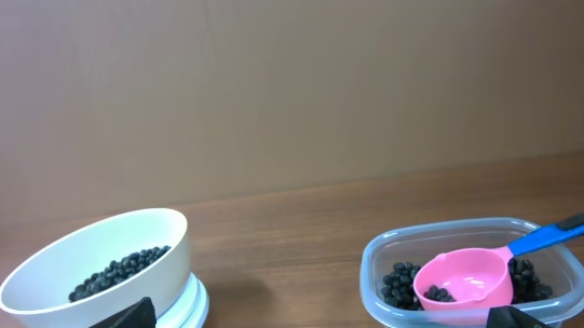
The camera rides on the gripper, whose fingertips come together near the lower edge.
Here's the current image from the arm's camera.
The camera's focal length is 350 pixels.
The lateral move that lines the hand up with the scoop is 11.6 cm right.
Compared with the fingertips, the white bowl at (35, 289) sits off to the side by 28.5 cm left.
The scoop lies ahead of the gripper tips, along the gripper axis, by 16.6 cm.
